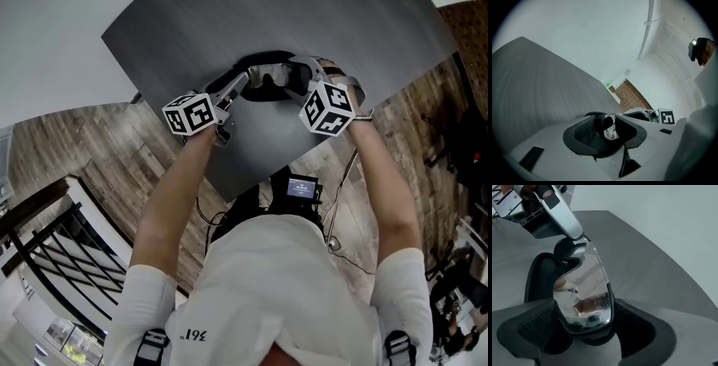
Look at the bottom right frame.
The z-distance from the camera to pixel (581, 188) is 60.4 centimeters.
Comparing how far pixel (616, 287) and pixel (592, 212) are from the camera, the farther is pixel (592, 212).
Measured from the camera, the farther of pixel (591, 205) and pixel (556, 210) is pixel (591, 205).
Pixel (619, 282) is at a depth of 28.6 centimeters.
Seen from the camera, pixel (580, 232) lies at a depth of 13.2 centimeters.
